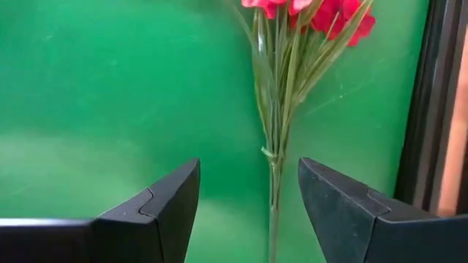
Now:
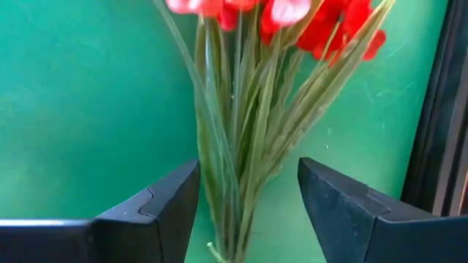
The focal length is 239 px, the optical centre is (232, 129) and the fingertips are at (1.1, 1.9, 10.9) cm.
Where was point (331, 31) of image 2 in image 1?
[333, 17]
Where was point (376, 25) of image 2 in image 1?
[363, 11]
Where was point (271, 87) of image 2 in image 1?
[297, 53]
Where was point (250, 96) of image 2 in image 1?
[284, 56]
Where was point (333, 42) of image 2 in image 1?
[335, 25]
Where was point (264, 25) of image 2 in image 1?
[289, 11]
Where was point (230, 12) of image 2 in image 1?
[272, 7]
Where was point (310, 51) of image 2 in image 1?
[322, 32]
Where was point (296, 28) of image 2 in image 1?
[307, 11]
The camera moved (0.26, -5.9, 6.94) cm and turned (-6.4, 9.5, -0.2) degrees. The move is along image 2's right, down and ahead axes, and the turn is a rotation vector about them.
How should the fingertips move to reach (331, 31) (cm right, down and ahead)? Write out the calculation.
Match in image 1: (333, 17)
Lens distortion: small
Corrected for the turn = (333, 17) rotated by (6.4, -9.5, 0.2) degrees = (294, -10)
Disparity in y = -10 - 31 = -41 px
Pixels from centre = -10 - 129 = -139 px
Depth = (focal length * move down - pixels from centre * move ahead) / disparity = (239 * (-5.9) - (-139) * 6.94) / (-41) = (-1410.1 - (-964.66)) / (-41) = -445.44 / (-41) = 10.9 cm
Right of the camera = (x - centre x) * depth / focal length = (331 - 232) * 10.9 / 239 = 4.5 cm
Down from the camera = (y - centre y) * depth / focal length = (31 - 129) * 10.9 / 239 = -4.5 cm
Offset = (right, down, depth) - fingertips = (4.5, -4.5, 10.9) - (1.1, 1.9, 10.9) = (3.4, -6.4, 0.0) cm
Is that point where the fingertips would close? no
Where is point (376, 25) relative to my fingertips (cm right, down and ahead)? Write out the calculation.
Match in image 1: (363, 11)
Lens distortion: small
Corrected for the turn = (363, 11) rotated by (6.4, -9.5, 0.2) degrees = (322, -13)
Disparity in x = 322 - 376 = -54 px
Pixels from centre = 322 - 232 = 90 px
Depth = (focal length * move right - pixels from centre * move ahead) / disparity = (239 * 0.26 - 90 * 6.94) / (-54) = (62.14 - 624.6) / (-54) = -562.46 / (-54) = 10.4 cm
Right of the camera ≈ 6.4 cm
Down from the camera ≈ -4.6 cm
Offset = (right, down, depth) - fingertips = (6.4, -4.6, 10.4) - (1.1, 1.9, 10.9) = (5.3, -6.5, -0.5) cm
Is that point where the fingertips would close? no
